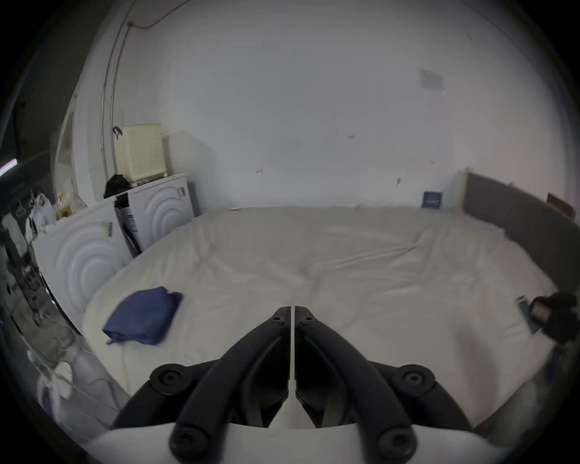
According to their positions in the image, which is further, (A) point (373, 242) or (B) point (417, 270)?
(A) point (373, 242)

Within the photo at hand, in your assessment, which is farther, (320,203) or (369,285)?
(320,203)

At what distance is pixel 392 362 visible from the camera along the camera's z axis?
0.224 metres

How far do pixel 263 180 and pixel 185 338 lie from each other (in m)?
1.097

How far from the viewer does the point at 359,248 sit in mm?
580

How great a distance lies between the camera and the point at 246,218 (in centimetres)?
96.5

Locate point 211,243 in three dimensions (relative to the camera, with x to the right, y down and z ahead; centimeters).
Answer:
(-34.7, 5.0, 70.1)

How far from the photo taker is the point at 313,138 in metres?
1.011

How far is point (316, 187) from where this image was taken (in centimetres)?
114.6

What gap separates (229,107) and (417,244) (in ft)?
4.665

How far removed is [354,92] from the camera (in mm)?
815

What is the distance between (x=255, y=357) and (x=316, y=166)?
1.155 m

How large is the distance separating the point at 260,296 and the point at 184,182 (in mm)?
1184

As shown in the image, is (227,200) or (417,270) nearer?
(417,270)

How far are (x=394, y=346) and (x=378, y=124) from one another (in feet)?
3.860

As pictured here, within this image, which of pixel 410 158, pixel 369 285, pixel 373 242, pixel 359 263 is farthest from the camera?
pixel 410 158

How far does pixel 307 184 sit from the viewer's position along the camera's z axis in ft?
3.766

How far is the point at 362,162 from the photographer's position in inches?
39.79

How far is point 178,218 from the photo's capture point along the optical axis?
3.611 feet

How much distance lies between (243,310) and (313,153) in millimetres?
1017

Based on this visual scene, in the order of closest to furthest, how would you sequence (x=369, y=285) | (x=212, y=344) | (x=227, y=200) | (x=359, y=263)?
(x=212, y=344) < (x=369, y=285) < (x=359, y=263) < (x=227, y=200)

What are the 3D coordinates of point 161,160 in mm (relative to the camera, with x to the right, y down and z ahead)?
(-1077, -602, 1098)

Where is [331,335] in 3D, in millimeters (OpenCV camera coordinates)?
(20, 49, 71)
